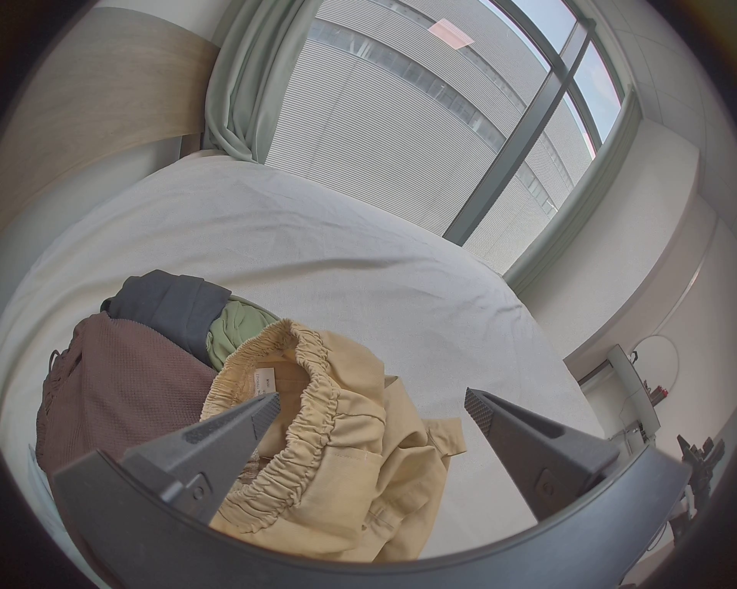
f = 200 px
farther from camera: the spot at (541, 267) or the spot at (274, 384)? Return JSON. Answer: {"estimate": "spot at (541, 267)"}
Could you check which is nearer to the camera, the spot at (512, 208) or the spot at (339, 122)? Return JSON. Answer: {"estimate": "spot at (339, 122)"}
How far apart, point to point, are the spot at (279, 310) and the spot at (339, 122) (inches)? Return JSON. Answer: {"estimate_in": 39.5}
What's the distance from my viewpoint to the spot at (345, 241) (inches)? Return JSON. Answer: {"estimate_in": 20.9}
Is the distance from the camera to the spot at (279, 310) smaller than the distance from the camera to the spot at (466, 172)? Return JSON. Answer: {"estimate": true}
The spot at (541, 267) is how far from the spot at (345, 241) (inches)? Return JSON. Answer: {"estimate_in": 75.5}
